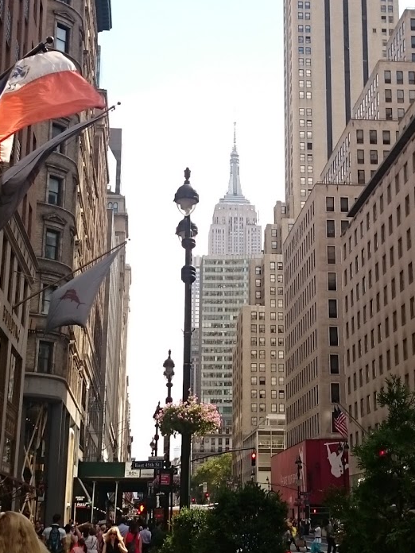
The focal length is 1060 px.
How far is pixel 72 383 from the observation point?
70171 millimetres

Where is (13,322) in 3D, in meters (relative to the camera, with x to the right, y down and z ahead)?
(-8.39, 1.98, 46.30)

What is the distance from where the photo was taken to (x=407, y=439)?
5.09 metres

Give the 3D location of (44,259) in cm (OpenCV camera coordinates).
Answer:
(-939, -102, 6167)

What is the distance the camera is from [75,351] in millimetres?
70378

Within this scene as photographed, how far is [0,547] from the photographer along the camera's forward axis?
5260 mm

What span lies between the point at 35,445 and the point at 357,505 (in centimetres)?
5827

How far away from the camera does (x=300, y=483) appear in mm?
70392

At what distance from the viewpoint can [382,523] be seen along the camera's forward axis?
4909mm

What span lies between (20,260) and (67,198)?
55.7ft

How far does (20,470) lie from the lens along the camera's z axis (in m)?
51.1

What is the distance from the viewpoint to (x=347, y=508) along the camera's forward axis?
5228 millimetres

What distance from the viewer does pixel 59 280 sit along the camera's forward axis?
6204cm

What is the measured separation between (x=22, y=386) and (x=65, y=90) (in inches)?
1378

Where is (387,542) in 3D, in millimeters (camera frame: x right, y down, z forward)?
(815, 1199, 4794)

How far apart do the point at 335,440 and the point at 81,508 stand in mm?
20730
